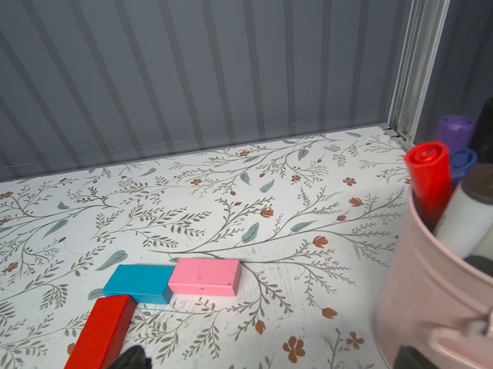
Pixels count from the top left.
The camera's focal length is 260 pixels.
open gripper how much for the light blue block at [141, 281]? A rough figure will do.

Something like 3 cm.

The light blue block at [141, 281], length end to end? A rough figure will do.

close to 6 cm

